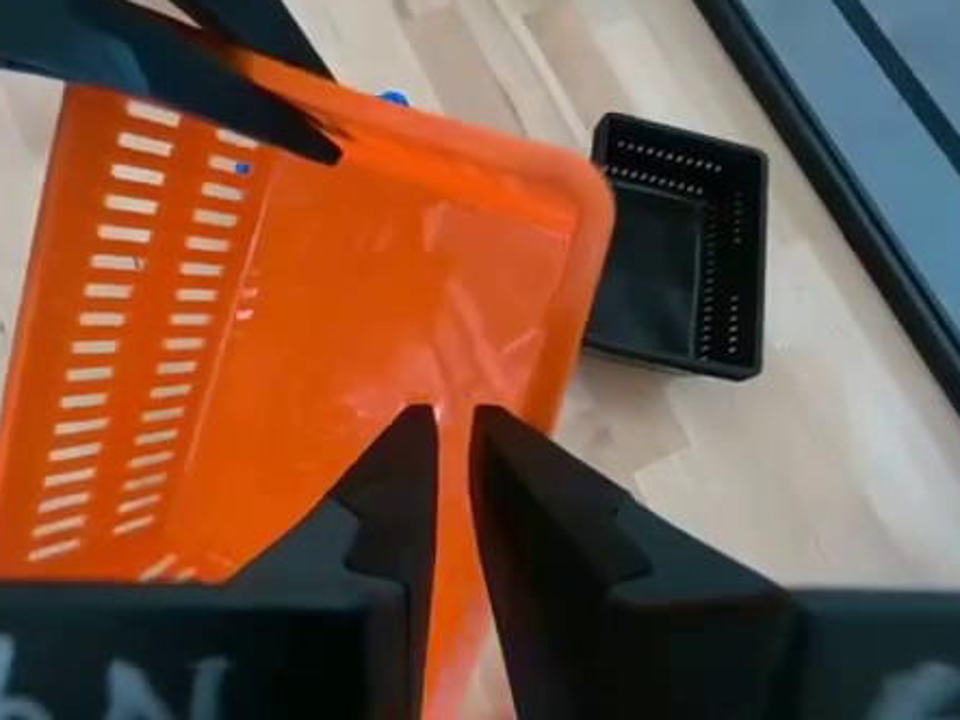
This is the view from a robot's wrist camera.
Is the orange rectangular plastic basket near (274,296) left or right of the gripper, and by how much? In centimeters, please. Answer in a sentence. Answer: Measured left/right from the fingertips, the orange rectangular plastic basket near (274,296) sits 4.3 centimetres to the left.
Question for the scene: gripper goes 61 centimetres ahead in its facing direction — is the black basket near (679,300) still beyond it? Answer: no
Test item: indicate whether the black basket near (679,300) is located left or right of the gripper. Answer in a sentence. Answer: With respect to the fingers, the black basket near (679,300) is located on the right.
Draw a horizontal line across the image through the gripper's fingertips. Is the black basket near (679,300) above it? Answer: Yes.
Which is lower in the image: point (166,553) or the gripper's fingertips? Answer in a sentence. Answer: In the image, point (166,553) appears lower than the gripper's fingertips.
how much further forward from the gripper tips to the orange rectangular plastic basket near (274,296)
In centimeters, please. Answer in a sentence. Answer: For the fingertips to be even with the orange rectangular plastic basket near (274,296), the arm must advance 9.4 centimetres.
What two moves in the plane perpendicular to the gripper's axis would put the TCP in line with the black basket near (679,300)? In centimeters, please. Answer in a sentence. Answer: Move the gripper 18.6 centimetres to the right and 9.4 centimetres down.
